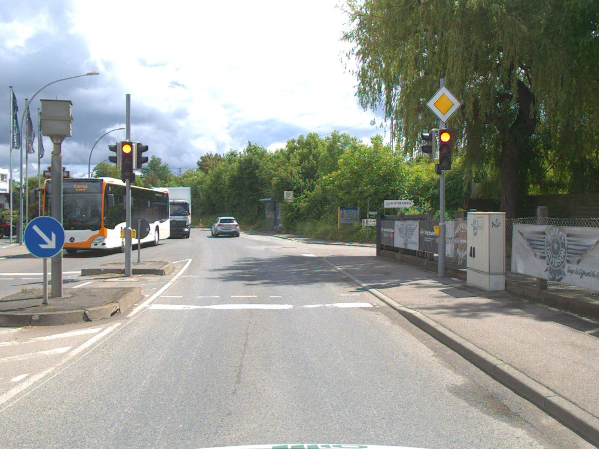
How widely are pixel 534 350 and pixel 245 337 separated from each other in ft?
11.1

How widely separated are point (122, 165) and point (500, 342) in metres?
10.5

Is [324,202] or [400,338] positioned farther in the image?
[324,202]

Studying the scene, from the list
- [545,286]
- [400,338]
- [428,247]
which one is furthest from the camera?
[428,247]

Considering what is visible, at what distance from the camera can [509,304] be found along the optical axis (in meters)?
9.35

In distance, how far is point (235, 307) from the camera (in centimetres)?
1019

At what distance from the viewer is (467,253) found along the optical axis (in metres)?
12.9

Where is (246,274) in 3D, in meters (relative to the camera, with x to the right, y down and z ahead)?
(-1.39, 1.24, 15.85)

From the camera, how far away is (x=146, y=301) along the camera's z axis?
10873mm

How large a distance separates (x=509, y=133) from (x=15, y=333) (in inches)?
794

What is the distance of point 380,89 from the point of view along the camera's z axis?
70.6ft

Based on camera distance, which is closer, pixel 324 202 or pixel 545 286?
pixel 545 286

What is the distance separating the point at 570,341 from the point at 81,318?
629 centimetres

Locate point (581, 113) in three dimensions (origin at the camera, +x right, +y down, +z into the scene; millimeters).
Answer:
(9356, -3516, 20201)

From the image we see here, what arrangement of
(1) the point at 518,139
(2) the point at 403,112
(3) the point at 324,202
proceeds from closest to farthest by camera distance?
(2) the point at 403,112 → (1) the point at 518,139 → (3) the point at 324,202

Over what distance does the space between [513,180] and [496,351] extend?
1964 centimetres

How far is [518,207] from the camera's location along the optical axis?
2465 cm

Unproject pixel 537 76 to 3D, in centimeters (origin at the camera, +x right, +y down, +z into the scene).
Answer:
(678, -402, 1735)

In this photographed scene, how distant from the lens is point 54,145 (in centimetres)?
956

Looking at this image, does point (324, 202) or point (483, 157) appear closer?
point (483, 157)

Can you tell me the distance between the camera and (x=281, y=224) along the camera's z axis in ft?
166

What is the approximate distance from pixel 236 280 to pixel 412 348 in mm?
7868

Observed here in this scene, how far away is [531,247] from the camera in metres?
10.2
